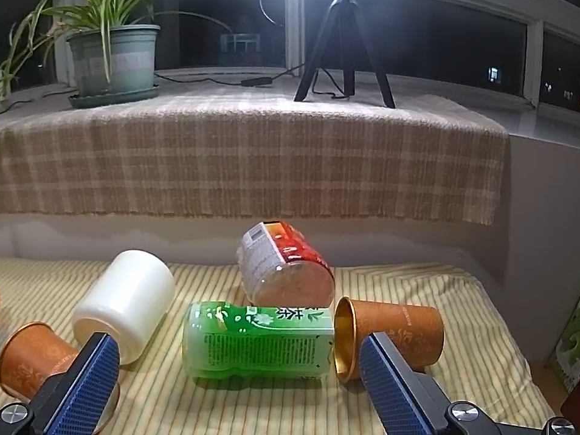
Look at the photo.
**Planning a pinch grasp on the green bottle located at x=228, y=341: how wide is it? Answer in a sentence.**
I'd say 5.4 centimetres.

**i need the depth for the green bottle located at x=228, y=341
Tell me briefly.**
Looks like 27.0 centimetres.

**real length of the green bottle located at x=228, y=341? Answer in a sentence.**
I'd say 11.3 centimetres.

